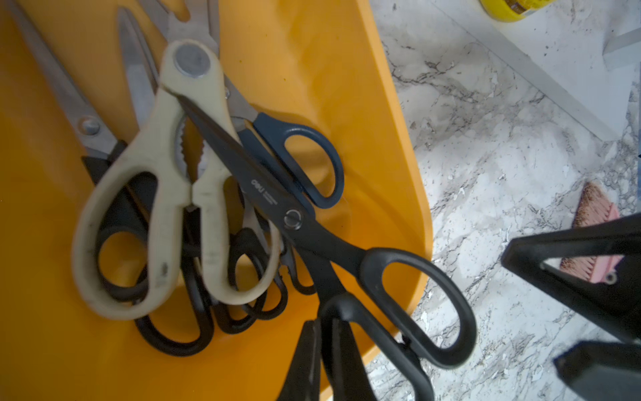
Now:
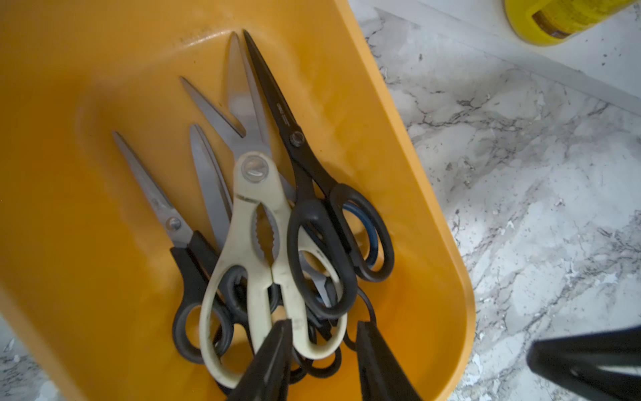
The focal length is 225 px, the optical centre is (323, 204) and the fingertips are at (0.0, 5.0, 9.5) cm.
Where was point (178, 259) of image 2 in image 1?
[94, 171]
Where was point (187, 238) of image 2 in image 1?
[108, 148]
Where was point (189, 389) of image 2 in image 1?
[93, 335]
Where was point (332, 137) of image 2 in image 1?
[299, 63]
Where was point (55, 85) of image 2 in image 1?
out of view
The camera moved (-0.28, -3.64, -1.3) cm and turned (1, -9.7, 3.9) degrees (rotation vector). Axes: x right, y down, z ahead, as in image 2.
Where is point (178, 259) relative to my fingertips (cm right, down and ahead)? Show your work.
In image 1: (94, 171)
Lens distortion: small
Corrected for the turn = (94, 171) rotated by (-1, 9.7, -3.9) degrees = (160, 192)
Disparity in y = 192 - 259 = -67 px
Pixels from centre = 192 - 204 = -12 px
Depth = (focal length * move down - pixels from centre * move ahead) / disparity = (225 * (-3.64) - (-12) * (-1.3)) / (-67) = (-819 - 15.6) / (-67) = -834.6 / (-67) = 12.5 cm
Right of the camera ~ -8.1 cm
Down from the camera ~ 2.9 cm
From the fingertips = (right, down, depth) - fingertips = (-8.1, 2.9, 12.5) - (0.0, 5.0, 9.5) = (-8.1, -2.1, 3.0) cm
Between the fingers? no
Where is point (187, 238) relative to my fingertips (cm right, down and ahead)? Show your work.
In image 1: (108, 148)
Lens distortion: small
Corrected for the turn = (108, 148) rotated by (-1, 9.7, -3.9) degrees = (169, 171)
Disparity in y = 171 - 238 = -67 px
Pixels from centre = 171 - 204 = -33 px
Depth = (focal length * move down - pixels from centre * move ahead) / disparity = (225 * (-3.64) - (-33) * (-1.3)) / (-67) = (-819 - 42.9) / (-67) = -861.9 / (-67) = 12.9 cm
Right of the camera = (x - centre x) * depth / focal length = (187 - 323) * 12.9 / 225 = -7.8 cm
Down from the camera = (y - centre y) * depth / focal length = (238 - 204) * 12.9 / 225 = 1.9 cm
From the fingertips = (right, down, depth) - fingertips = (-7.8, 1.9, 12.9) - (0.0, 5.0, 9.5) = (-7.8, -3.1, 3.4) cm
Between the fingers? no
